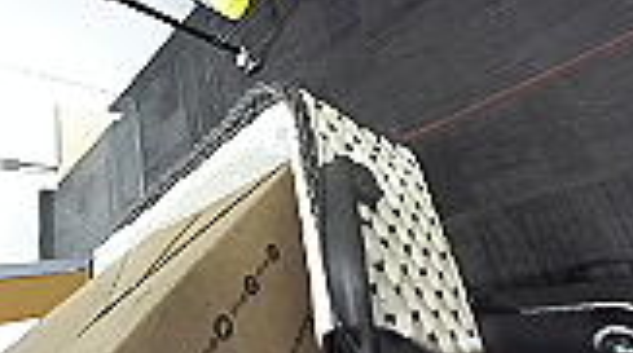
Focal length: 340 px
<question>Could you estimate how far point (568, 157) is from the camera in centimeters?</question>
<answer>around 71.0cm</answer>
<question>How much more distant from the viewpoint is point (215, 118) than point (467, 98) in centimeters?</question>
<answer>around 65.8cm</answer>
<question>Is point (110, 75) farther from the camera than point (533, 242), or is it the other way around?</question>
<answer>point (110, 75)</answer>
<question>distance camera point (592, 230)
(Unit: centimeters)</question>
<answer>around 67.5cm</answer>
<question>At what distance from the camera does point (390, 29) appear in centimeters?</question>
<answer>around 99.1cm</answer>
